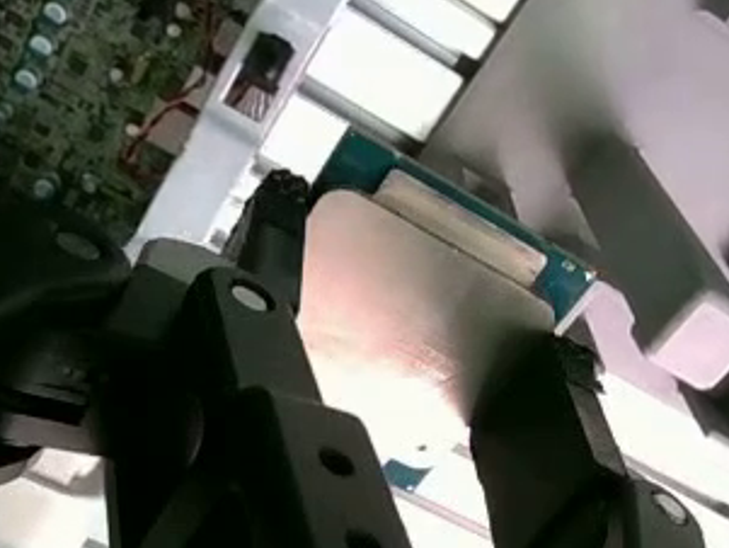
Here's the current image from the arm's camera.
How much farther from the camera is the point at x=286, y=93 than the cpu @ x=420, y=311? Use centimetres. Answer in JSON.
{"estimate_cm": 8.3}

